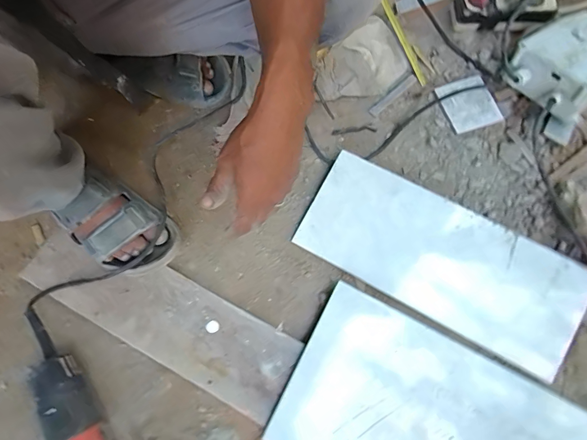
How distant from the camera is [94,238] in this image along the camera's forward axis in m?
0.466

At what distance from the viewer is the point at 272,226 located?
1.820 feet

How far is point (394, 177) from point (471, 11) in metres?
0.322

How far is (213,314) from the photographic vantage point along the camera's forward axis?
497 mm

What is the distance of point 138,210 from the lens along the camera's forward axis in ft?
1.575

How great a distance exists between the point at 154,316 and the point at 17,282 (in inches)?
8.77

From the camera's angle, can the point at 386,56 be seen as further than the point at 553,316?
Yes

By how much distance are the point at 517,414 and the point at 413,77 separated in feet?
1.749

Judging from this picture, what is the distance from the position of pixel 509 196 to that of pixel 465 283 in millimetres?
168

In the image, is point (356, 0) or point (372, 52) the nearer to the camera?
point (356, 0)

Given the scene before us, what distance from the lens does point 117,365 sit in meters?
0.488

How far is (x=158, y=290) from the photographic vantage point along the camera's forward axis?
0.503 metres

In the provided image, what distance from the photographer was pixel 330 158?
1.897 ft

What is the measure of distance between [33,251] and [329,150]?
490 millimetres

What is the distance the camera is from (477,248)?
0.526 metres

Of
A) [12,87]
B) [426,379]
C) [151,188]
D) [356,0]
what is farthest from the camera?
[151,188]

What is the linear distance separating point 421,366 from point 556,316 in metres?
0.198

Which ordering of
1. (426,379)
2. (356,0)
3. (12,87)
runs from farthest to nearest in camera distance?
1. (426,379)
2. (356,0)
3. (12,87)

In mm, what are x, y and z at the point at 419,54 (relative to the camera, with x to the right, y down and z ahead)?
(222, -294, 639)

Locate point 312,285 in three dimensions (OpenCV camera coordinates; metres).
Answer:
(0.027, 0.097, 0.527)

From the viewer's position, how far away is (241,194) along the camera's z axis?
31.6 centimetres

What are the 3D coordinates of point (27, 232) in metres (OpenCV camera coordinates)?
(-0.410, 0.019, 0.520)
